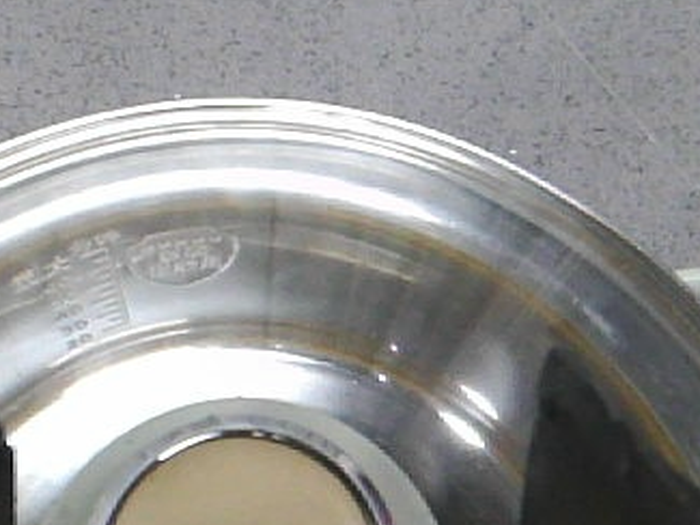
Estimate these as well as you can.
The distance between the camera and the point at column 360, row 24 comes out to 44.4 cm.
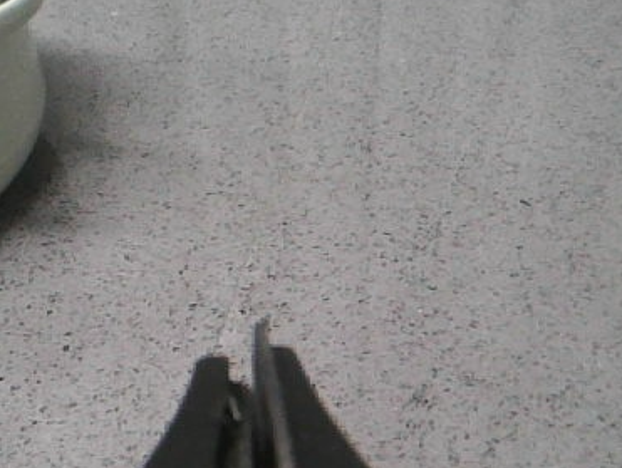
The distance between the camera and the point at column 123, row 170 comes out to 43.2 cm.
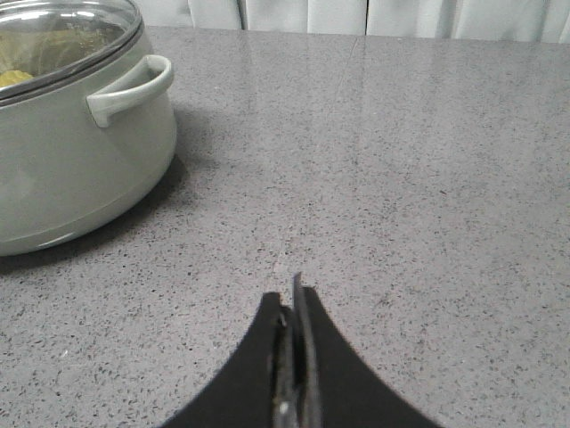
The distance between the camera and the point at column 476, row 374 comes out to 26.3 cm.
